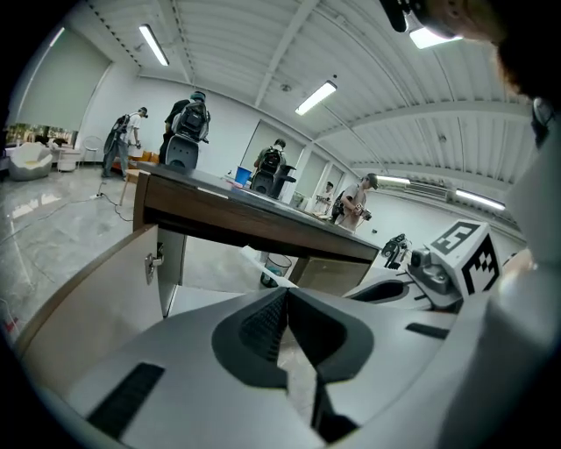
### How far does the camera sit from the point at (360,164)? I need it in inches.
It's roughly 150.1 in from the lens.

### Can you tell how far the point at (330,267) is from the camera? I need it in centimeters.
I'd estimate 39.0 cm.

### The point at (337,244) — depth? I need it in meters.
It's about 0.355 m away.

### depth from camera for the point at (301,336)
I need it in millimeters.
Estimated at 81 mm.

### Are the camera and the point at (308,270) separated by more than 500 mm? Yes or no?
no

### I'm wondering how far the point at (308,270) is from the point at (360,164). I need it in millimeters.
Somewhere around 4746 mm.

